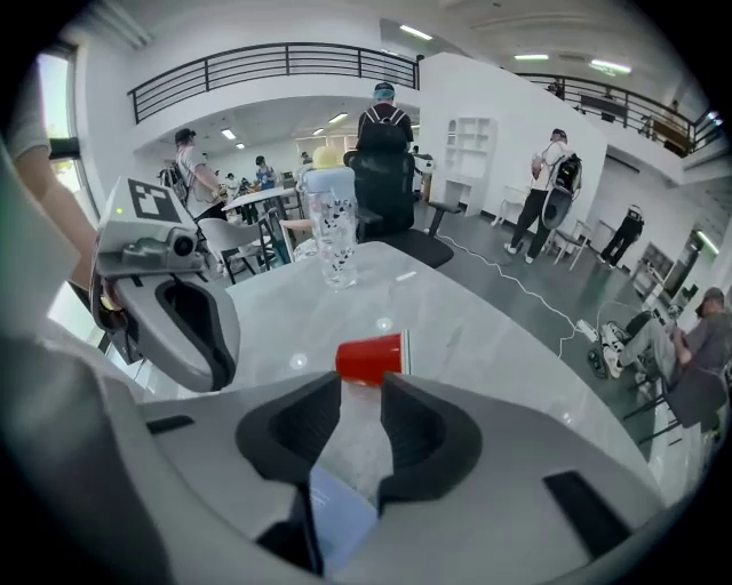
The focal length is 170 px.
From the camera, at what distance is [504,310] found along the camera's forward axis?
122.2 centimetres

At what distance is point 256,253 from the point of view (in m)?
1.355

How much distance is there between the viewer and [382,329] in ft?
0.884

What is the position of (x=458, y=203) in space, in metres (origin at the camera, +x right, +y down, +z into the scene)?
(2.049, -1.788, 3.262)

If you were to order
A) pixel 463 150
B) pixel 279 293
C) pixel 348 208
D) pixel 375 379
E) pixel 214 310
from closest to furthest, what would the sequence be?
pixel 214 310 < pixel 375 379 < pixel 348 208 < pixel 279 293 < pixel 463 150

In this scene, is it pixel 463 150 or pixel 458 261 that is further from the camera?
pixel 463 150

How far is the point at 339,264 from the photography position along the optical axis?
0.308 m

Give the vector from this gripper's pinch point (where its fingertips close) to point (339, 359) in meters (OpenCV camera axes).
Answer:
(-0.021, 0.030, 0.079)

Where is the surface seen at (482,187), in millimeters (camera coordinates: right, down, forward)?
(2237, -1860, 2619)

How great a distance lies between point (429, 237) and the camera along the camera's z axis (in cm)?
118.7

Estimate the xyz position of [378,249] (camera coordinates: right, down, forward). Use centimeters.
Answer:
(3.9, -10.1, 46.6)

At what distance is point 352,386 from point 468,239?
2596mm

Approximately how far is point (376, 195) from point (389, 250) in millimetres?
794

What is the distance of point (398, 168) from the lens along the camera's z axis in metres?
1.021

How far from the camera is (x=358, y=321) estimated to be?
28.4cm

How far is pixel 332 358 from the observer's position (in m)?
0.236

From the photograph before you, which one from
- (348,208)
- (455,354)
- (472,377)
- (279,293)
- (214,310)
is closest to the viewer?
(214,310)

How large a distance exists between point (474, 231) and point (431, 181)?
63.53 inches

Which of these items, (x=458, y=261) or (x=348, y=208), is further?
(x=458, y=261)

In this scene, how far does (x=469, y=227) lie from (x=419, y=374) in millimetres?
3007

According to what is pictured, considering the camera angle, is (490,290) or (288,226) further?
(490,290)

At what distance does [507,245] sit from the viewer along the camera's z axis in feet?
6.530

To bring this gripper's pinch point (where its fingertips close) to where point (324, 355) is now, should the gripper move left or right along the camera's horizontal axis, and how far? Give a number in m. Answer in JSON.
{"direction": "left", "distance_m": 0.051}

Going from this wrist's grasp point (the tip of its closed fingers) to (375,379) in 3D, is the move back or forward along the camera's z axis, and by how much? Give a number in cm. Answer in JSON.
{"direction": "forward", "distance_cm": 6.1}

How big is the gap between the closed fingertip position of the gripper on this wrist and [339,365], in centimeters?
8.8

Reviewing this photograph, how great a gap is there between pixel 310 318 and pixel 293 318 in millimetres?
33

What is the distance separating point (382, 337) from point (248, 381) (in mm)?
206
